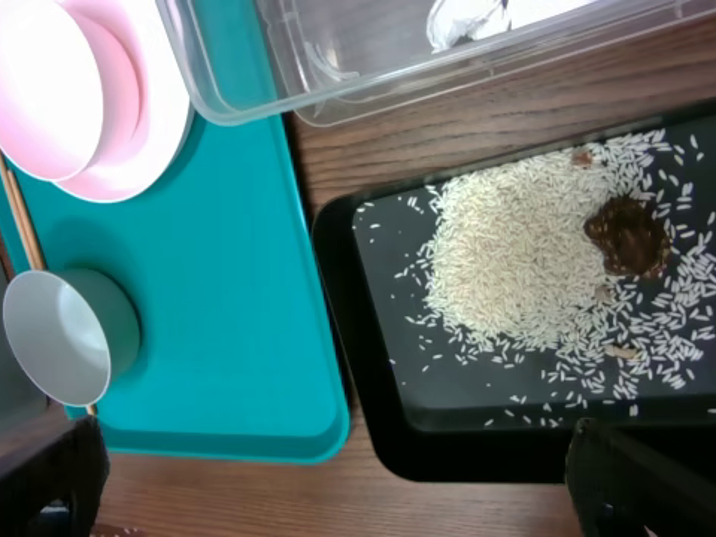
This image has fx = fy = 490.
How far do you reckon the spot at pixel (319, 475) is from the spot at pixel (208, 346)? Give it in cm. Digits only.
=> 13.7
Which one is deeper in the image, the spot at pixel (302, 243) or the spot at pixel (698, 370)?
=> spot at pixel (302, 243)
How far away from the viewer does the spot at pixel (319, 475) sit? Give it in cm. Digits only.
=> 38.7
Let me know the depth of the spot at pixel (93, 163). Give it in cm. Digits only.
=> 32.4
